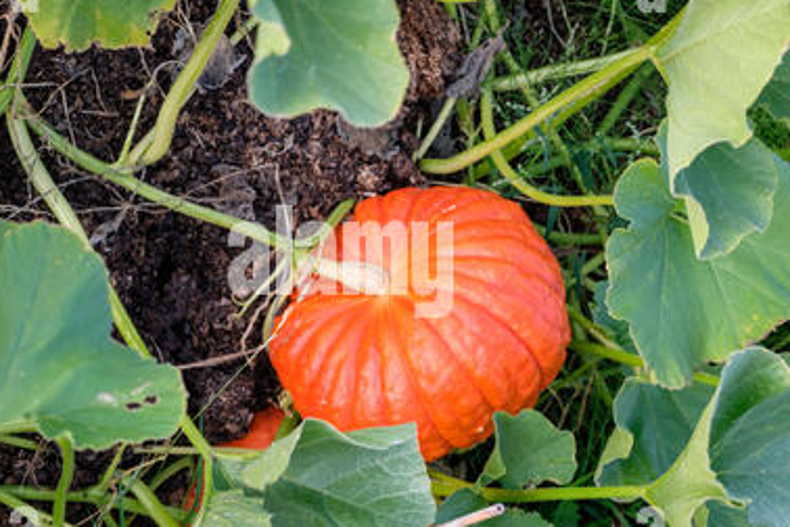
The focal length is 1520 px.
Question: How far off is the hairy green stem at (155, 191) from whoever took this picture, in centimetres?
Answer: 139.2 cm

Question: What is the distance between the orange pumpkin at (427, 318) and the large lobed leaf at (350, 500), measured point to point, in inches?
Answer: 8.4 in

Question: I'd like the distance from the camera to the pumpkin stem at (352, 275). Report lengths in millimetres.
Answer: 1392 mm

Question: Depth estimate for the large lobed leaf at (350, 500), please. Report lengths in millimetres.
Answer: 1229 mm

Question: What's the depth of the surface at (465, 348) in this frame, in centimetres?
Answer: 136.1 cm

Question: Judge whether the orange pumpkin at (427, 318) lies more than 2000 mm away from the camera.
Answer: No

